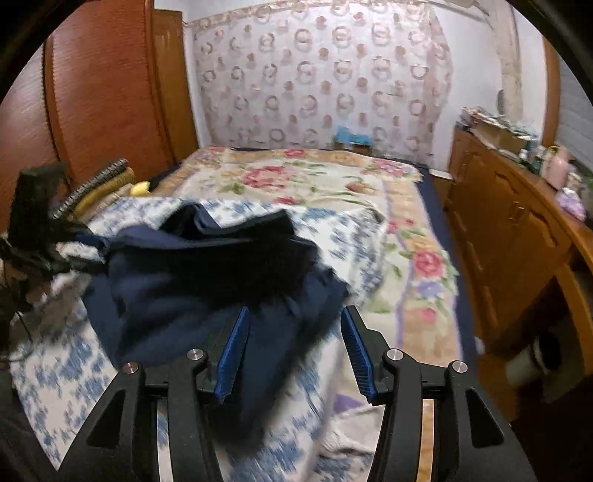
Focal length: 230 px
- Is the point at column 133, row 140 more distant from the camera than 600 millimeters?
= yes
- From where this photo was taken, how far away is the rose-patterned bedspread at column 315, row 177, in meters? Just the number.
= 1.07
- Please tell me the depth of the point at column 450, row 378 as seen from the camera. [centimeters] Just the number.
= 6
